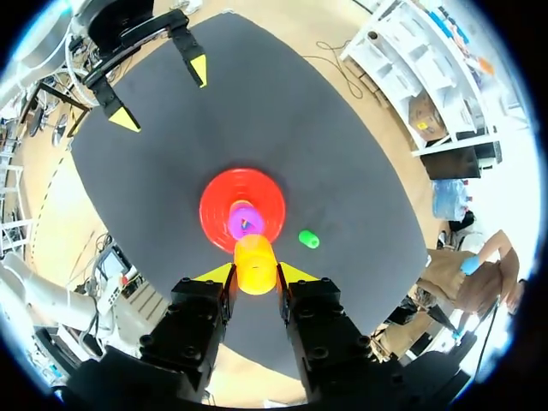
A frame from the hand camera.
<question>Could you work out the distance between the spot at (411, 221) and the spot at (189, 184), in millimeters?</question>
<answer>642 mm</answer>
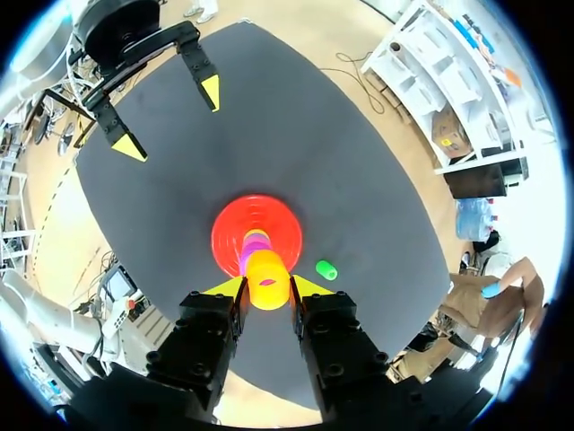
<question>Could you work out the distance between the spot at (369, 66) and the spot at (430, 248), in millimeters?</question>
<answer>1487 mm</answer>
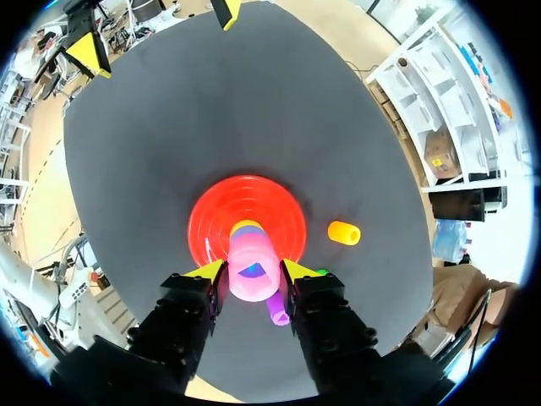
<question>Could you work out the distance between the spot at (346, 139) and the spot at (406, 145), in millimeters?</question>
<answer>1450 mm</answer>
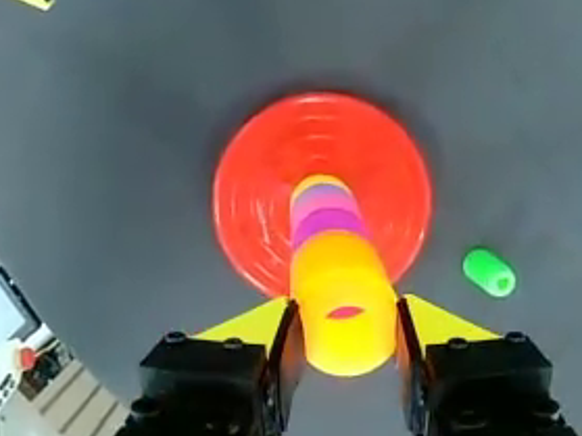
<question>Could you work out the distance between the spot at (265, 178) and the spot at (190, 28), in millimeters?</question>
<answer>141 mm</answer>
